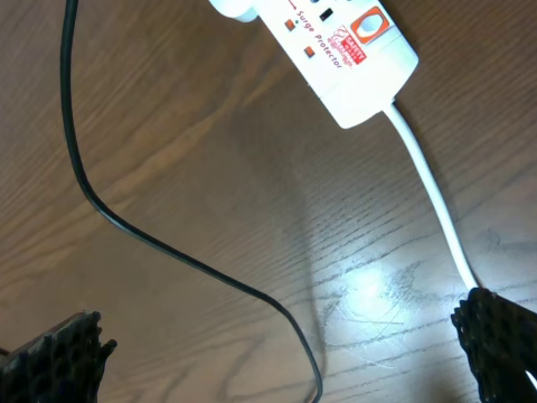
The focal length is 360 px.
(1) lateral delta fingertips to the white adapter @ [340, 38]
Report lengths in millimeters. Answer in JSON. Positive means left.
Solution: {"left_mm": -47}
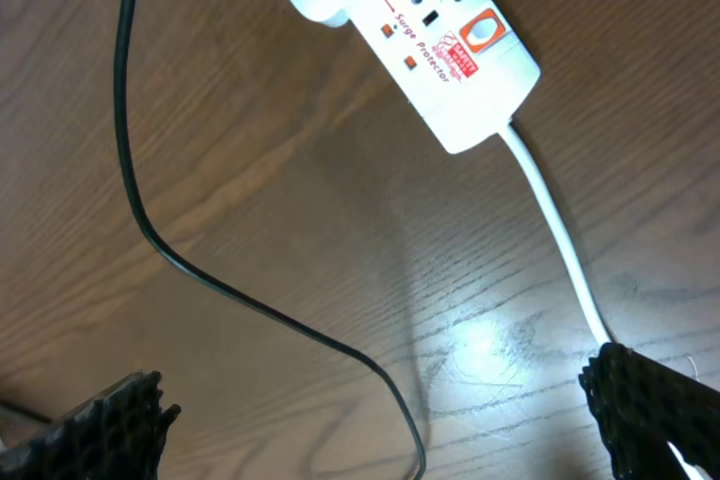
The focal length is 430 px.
(2) lateral delta fingertips to the white adapter @ [447, 46]
Report lengths in millimeters. Answer in JSON. Positive means left.
Solution: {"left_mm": -47}
